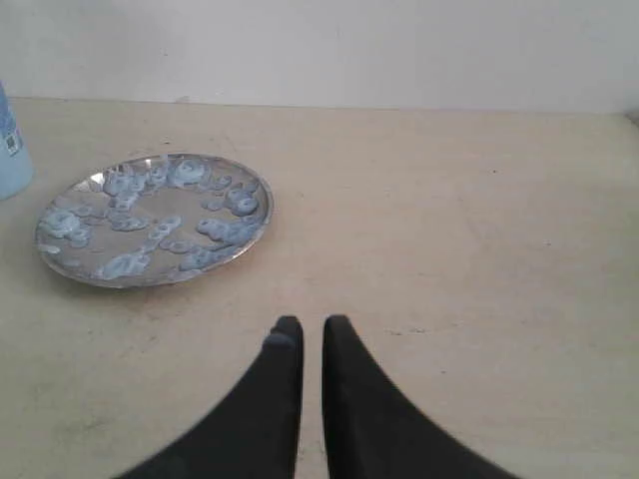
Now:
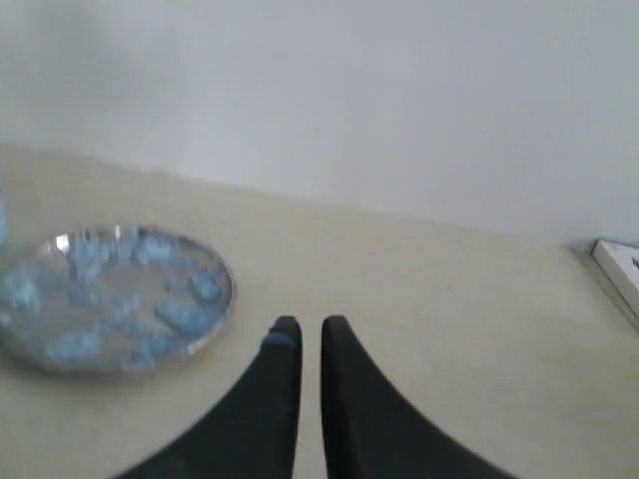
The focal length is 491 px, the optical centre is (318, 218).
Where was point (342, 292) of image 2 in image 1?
[381, 190]
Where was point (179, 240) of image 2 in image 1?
[211, 163]
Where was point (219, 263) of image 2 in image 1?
[253, 179]
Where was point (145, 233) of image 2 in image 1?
[176, 160]
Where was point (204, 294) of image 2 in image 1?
[242, 208]
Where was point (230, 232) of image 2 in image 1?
[260, 148]
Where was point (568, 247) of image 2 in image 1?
[625, 115]
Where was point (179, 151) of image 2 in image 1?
[197, 75]
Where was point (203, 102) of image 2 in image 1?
[211, 16]
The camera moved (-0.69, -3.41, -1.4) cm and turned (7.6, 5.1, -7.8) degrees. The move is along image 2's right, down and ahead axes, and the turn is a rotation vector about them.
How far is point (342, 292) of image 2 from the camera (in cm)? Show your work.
Match in image 1: (381, 190)
Lens distortion: small
Corrected for the turn = (381, 190) rotated by (-7.6, -5.1, 7.8) degrees = (336, 261)
Parallax in y = 261 − 292 = -31 px
Pixels from centre = 261 − 218 = 43 px
Depth = (focal length × move down − pixels from centre × move ahead) / parallax = (491 × (-3.41) − 43 × (-1.4)) / (-31) = (-1674.31 − (-60.2)) / (-31) = -1614.11 / (-31) = 52.1 cm
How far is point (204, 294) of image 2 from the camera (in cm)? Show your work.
Match in image 1: (242, 208)
Lens distortion: small
Corrected for the turn = (242, 208) rotated by (-7.6, -5.1, 7.8) degrees = (194, 260)
Parallax in y = 260 − 294 = -34 px
Pixels from centre = 260 − 218 = 42 px
Depth = (focal length × move down − pixels from centre × move ahead) / parallax = (491 × (-3.41) − 42 × (-1.4)) / (-34) = (-1674.31 − (-58.8)) / (-34) = -1615.51 / (-34) = 47.5 cm
